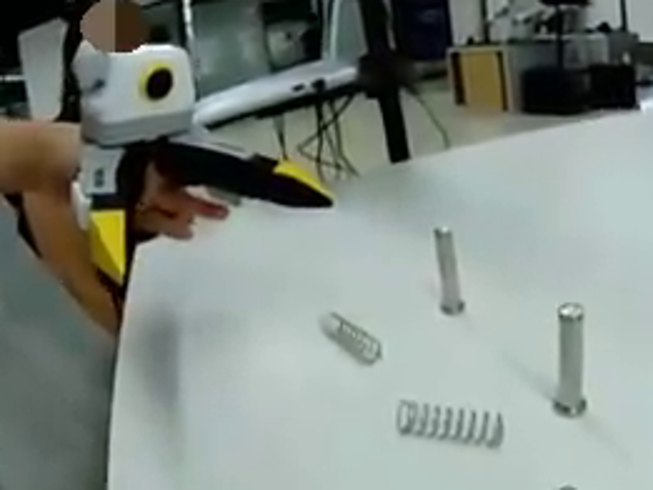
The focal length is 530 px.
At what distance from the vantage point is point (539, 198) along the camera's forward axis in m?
0.523

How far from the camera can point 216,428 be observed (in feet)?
0.945

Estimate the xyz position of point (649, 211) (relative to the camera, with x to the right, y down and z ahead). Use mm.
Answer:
(301, -40, 435)

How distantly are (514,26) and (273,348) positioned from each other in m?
5.962

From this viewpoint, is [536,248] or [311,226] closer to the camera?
[536,248]

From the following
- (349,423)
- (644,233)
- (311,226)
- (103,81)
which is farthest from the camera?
(311,226)

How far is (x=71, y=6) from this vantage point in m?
5.343

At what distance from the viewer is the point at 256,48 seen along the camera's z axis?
18.099 feet

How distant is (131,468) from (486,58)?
17.844ft

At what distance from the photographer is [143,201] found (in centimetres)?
37.1

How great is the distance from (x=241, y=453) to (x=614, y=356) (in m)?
0.212

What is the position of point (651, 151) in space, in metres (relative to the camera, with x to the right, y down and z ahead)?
(0.438, -0.144, 0.626)

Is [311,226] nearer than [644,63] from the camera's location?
Yes

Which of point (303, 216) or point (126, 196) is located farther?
point (303, 216)

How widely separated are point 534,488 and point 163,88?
321 mm

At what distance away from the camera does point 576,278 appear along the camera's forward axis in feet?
1.141

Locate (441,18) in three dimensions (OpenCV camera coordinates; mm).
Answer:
(1234, -2719, 5802)

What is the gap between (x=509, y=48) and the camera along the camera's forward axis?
483.6 cm

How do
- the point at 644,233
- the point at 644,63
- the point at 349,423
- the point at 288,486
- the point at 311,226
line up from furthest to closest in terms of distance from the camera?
1. the point at 644,63
2. the point at 311,226
3. the point at 644,233
4. the point at 349,423
5. the point at 288,486

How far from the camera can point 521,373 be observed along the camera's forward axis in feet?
0.872

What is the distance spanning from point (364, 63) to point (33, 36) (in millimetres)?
5907

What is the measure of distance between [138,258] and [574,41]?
535.1 cm

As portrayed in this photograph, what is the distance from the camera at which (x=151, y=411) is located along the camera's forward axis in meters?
0.320
